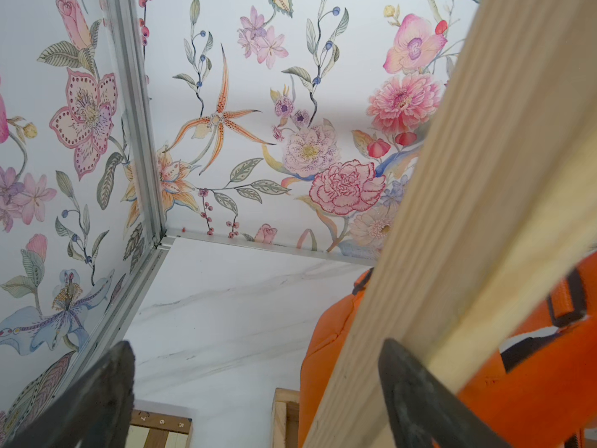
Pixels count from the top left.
Input: To get my fingers lined up with the wooden chessboard at (158, 433), which way and how far do I move sideways?
Output: 12.6 cm to the left
Input: How far ahead of your fingertips is the wooden chessboard at (158, 433), counting only the way the gripper faces?
Output: 12.9 cm
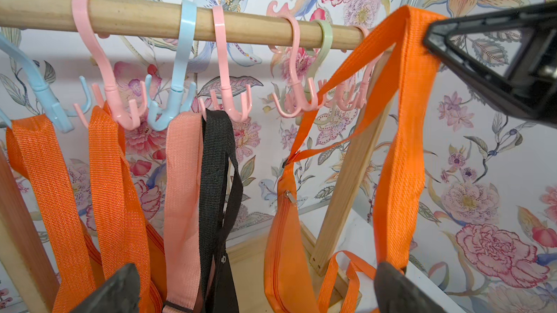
Input: To get my fingers lined up with the orange bag at (406, 72), which way and how far do I move sideways?
Output: 11.1 cm to the right
Input: How far ahead of your fingertips is the orange bag at (406, 72), counting only the way the gripper faces?
Output: 11.8 cm
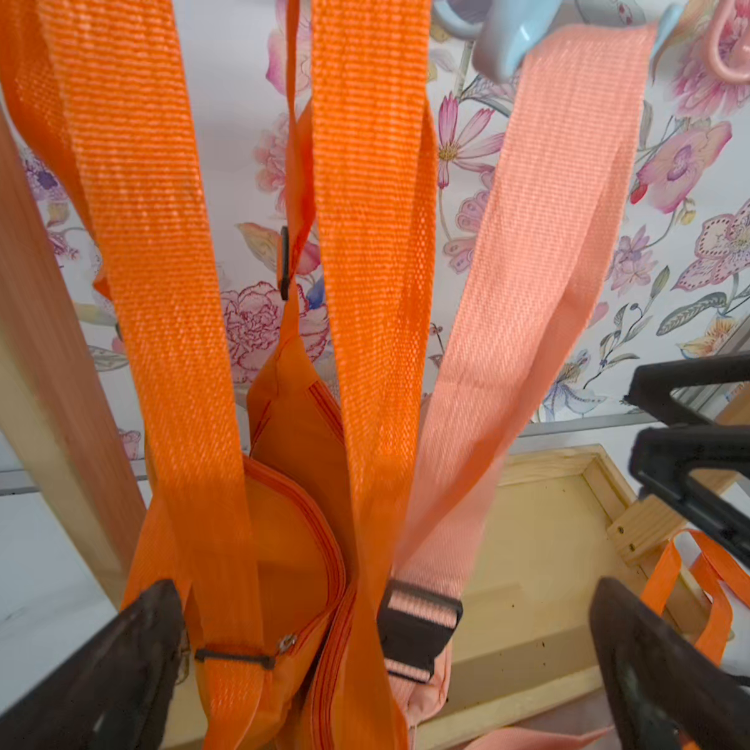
Input: To get my fingers lined up with the orange strap at (87, 55), which way and how far do I move sideways?
Output: 5.6 cm to the left
Input: How far ahead of your fingertips is the orange strap at (87, 55), counting only the way the gripper faces?
Output: 3.1 cm
